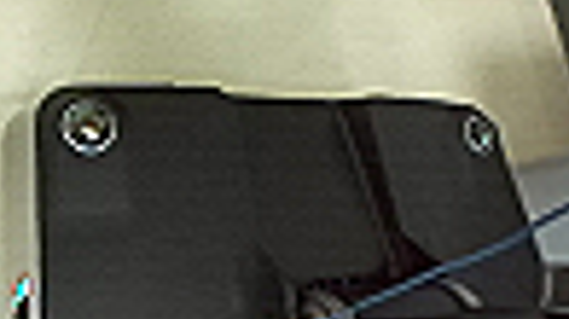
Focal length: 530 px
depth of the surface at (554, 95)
1406mm or so.
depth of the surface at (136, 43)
869mm or so.
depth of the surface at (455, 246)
686mm or so.
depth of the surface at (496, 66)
1324mm or so.
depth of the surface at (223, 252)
523mm or so.
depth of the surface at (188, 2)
939mm or so.
